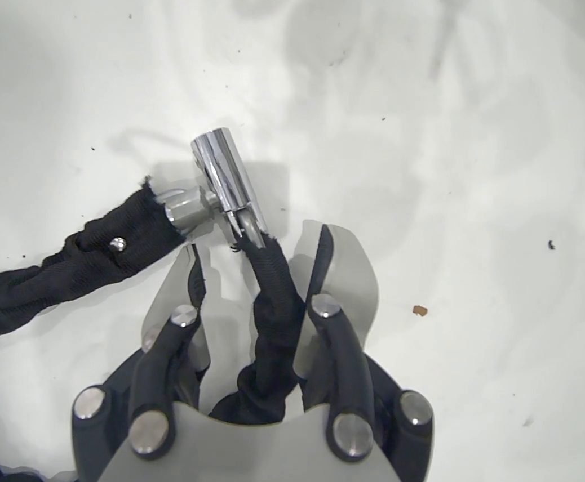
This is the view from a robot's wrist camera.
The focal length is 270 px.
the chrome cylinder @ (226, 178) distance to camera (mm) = 111
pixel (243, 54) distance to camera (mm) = 119
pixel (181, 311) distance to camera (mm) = 84
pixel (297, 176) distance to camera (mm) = 132
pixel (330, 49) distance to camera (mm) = 126
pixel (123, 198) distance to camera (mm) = 119
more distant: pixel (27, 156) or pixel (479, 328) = pixel (479, 328)
